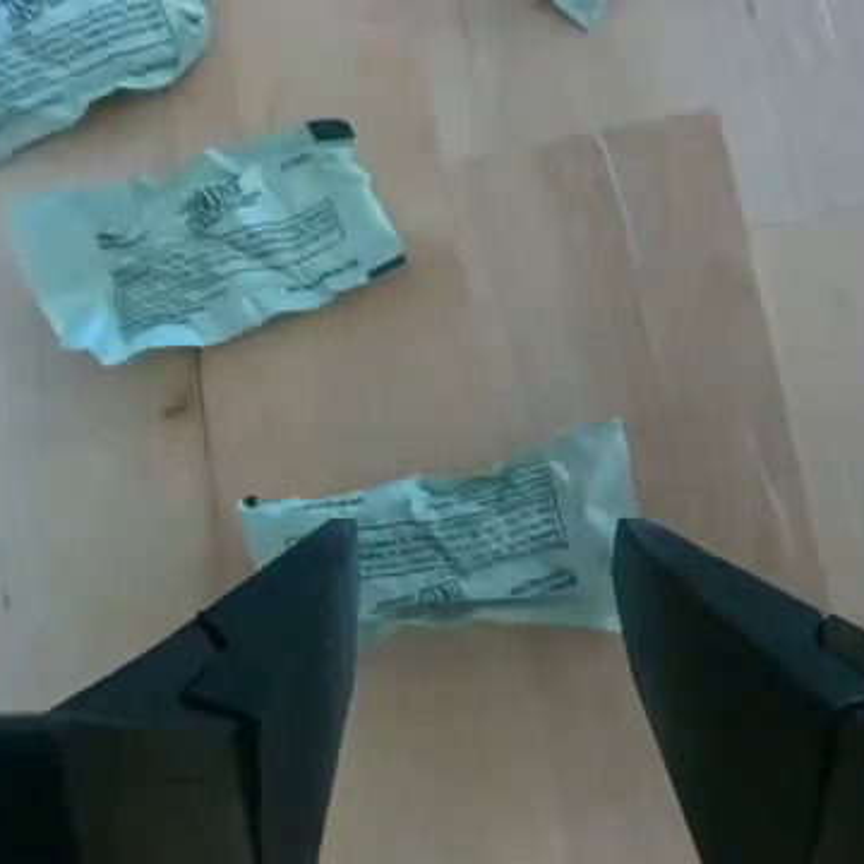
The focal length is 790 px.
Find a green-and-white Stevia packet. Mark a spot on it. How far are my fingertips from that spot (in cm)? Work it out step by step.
Where the fingertips would meet: pixel (507, 564), depth ≈ 10.9 cm
Green-and-white Stevia packet: pixel (164, 262), depth ≈ 12.2 cm
Ahead = object depth − fingertip depth = 12.2 − 10.9 = 1.3 cm
Right of the fingertips ≈ -5.2 cm
Down from the fingertips ≈ -4.5 cm
Total distance = √(ahead² + right² + down²) = √(1.3² + (-5.2)² + (-4.5)²) = 7.0 cm
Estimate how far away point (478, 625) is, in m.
0.12
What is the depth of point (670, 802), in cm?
10.9
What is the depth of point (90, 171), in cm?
13.0
